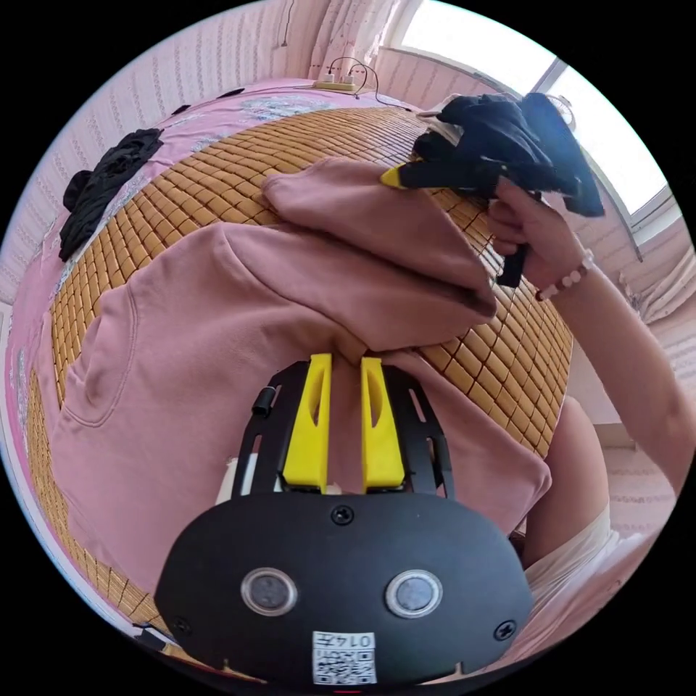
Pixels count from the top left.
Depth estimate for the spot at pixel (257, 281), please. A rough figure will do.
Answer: about 17 centimeters
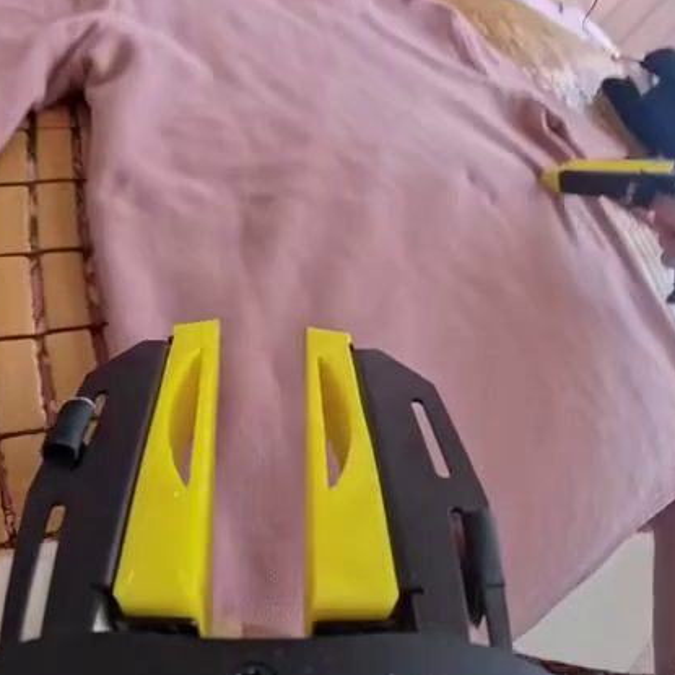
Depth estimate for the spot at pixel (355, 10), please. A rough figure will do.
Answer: about 43 centimeters
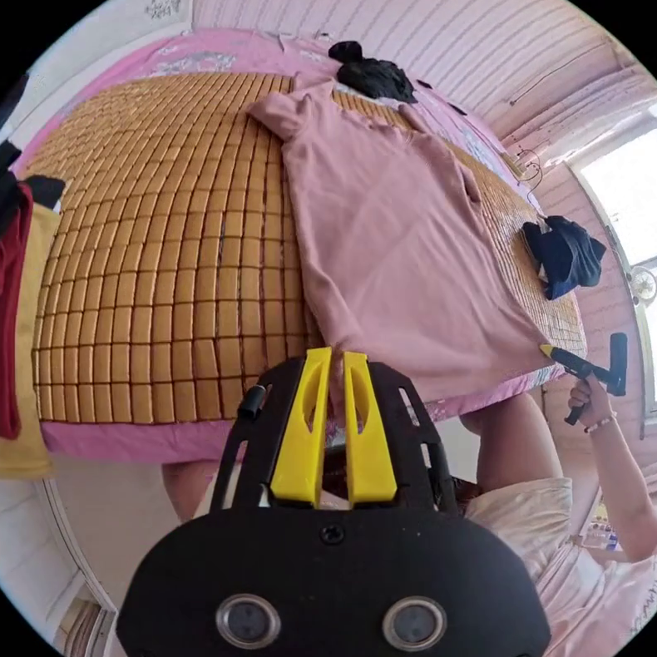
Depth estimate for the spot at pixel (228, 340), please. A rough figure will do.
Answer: about 24 centimeters
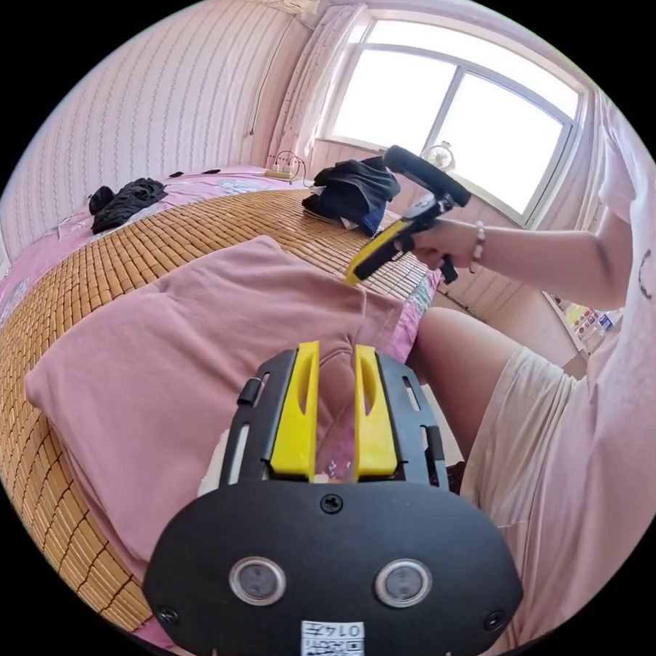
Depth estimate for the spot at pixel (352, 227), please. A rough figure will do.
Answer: about 68 centimeters
